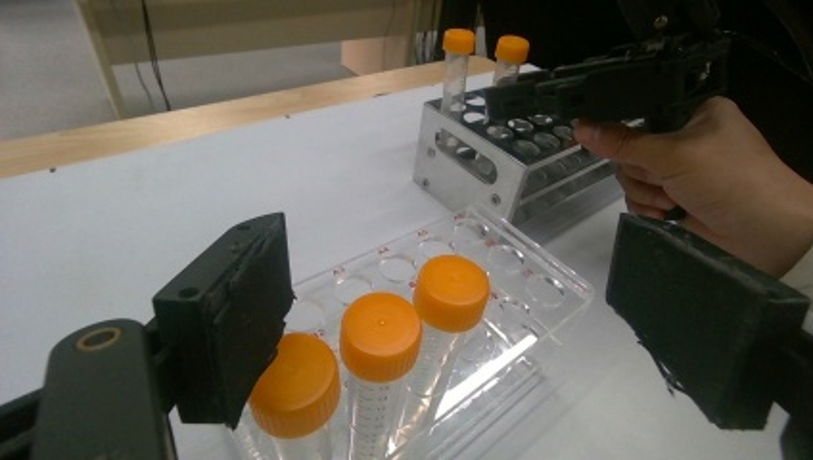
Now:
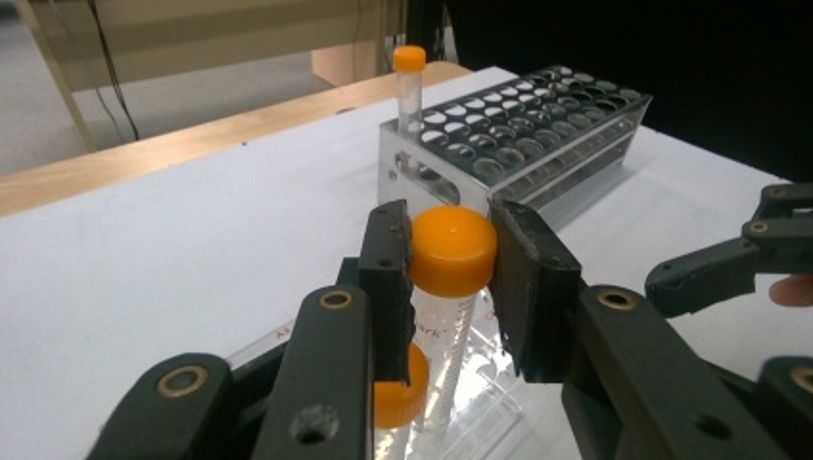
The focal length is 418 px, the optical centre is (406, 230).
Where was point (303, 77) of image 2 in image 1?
[332, 67]
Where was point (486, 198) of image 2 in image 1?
[523, 176]
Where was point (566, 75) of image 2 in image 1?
hidden
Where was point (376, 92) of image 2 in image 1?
[411, 80]
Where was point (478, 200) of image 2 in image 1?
[515, 178]
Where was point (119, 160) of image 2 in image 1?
[169, 123]
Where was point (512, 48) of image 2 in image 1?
[544, 51]
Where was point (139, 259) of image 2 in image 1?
[191, 211]
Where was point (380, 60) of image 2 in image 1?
[409, 54]
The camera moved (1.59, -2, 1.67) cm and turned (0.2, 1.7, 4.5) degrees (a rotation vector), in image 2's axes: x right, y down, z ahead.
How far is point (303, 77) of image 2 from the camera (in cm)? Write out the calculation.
In image 1: (332, 67)
Lens distortion: small
Without the rotation = (332, 67) rotated by (-0.2, -1.7, -4.5) degrees = (307, 75)
Parallax in x = 307 − 303 = 4 px, too small to triangulate
Depth ≈ 233.6 cm
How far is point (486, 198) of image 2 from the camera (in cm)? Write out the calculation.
In image 1: (523, 176)
Lens distortion: small
Without the rotation = (523, 176) rotated by (-0.2, -1.7, -4.5) degrees = (505, 169)
Parallax in y = 169 − 198 = -29 px
Pixels from centre = 169 − 230 = -61 px
Depth = (focal length × move down − pixels from centre × move ahead) / parallax = (418 × (-2) − (-61) × 1.67) / (-29) = (-836 − (-101.87)) / (-29) = -734.13 / (-29) = 25.3 cm
